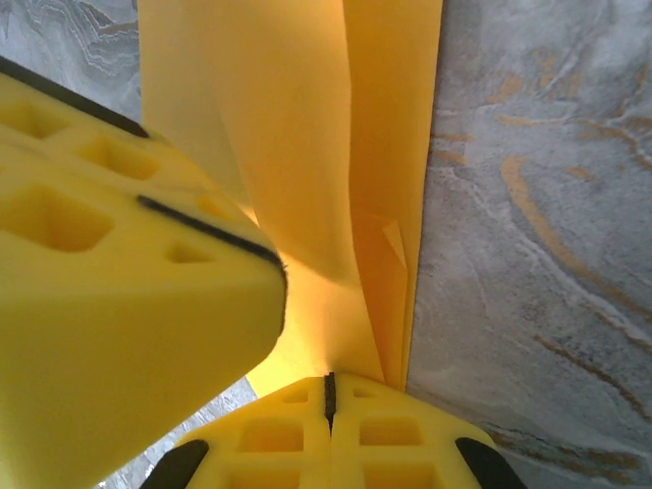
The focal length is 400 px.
Q1. Is point (218,422) set back farther from the camera than point (153,26)? (yes/no)
A1. no

Q2. closer to camera: point (487,75) or point (52,336)?
A2. point (52,336)

Q3. How much is the distance from point (597,288) to point (52,336) in millimeters? Leave out the unit.
A3. 69

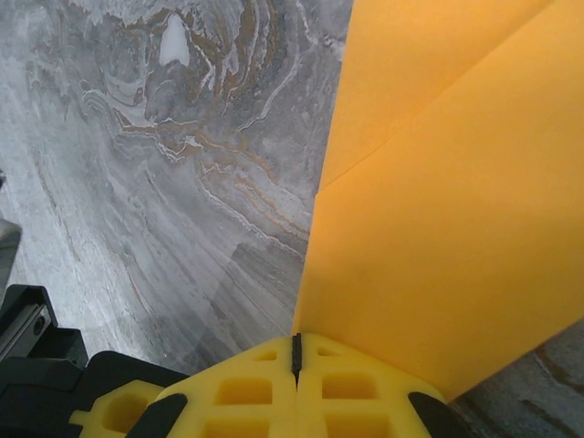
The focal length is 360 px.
Q4. Is point (526,366) set back farther from the camera than point (89,413)? (yes/no)
A4. no

Q5. closer to camera: point (382,303) or point (296,279)?
A5. point (382,303)

Q6. How much is the distance from point (89,413) to point (179,290) in millimeters? Leave out the unit.
A6. 57

